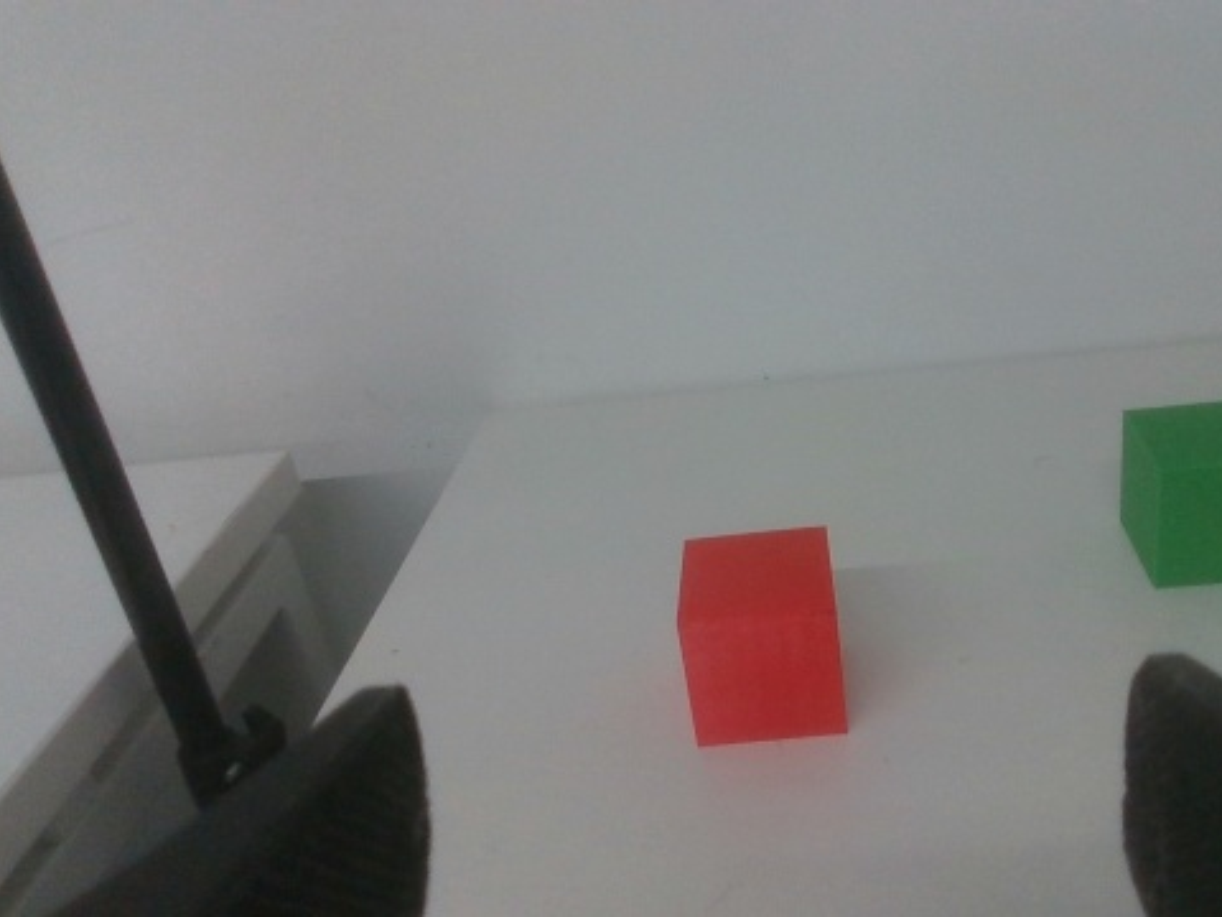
Q1. Tell me how wide the red cube near (757,615) is. Answer in meters.
A1. 0.050 m

Q2. checking depth order, the green cube near (1210,454) or the red cube near (757,615) nearer the camera?
A2. the red cube

Q3. I want to know how far the red cube near (757,615) is from the green cube near (1210,454). Answer in meters.
A3. 0.181 m

